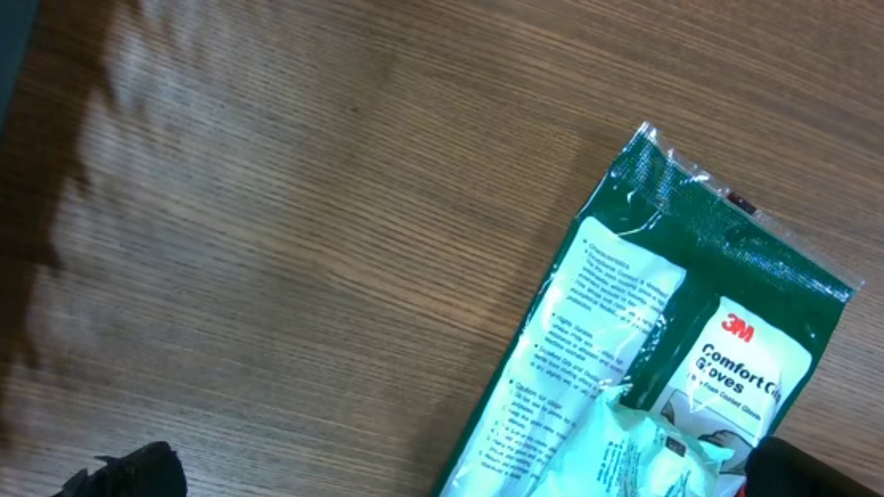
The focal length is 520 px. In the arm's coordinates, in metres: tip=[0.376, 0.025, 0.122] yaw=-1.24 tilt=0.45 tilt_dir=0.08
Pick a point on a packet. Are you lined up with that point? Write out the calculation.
Packet: at (679, 276)
Spot straight below the gripper: (437, 356)
Error right in the picture ≈ 0.105 m
Error up in the picture ≈ 0.037 m
Picture right, in the arm's axes = (cos(yaw), sin(yaw)) = (cos(-1.24), sin(-1.24)) = (0.325, -0.946)
Picture up, in the arm's axes = (-sin(yaw), cos(yaw)) = (0.946, 0.325)
Move = error right · picture right + error up · picture up = 0.105 · (0.325, -0.946) + 0.037 · (0.946, 0.325) = (0.069, -0.087) m
Goal = tip + move = (0.376, 0.025) + (0.069, -0.087) = (0.445, -0.062) m
Length of the move = √(0.069² + (-0.087)²) = 0.111 m
Lined up (within 0.02 m)? 0.111 ≥ 0.02, so no
